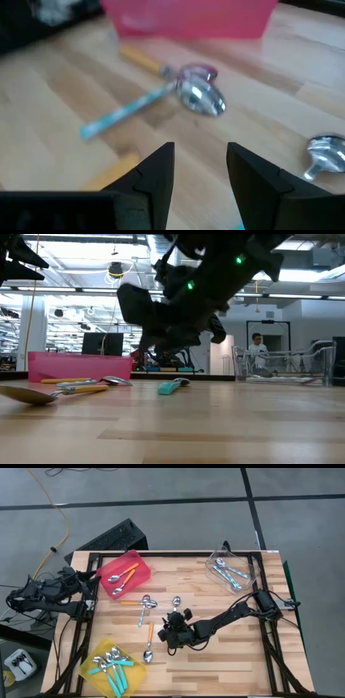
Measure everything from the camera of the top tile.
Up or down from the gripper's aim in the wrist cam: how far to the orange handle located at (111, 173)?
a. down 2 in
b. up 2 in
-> a.
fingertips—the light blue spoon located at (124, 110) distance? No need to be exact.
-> 5 in
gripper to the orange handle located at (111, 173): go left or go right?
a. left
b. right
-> a.
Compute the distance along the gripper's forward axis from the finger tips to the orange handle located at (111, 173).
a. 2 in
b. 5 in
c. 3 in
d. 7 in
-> a.
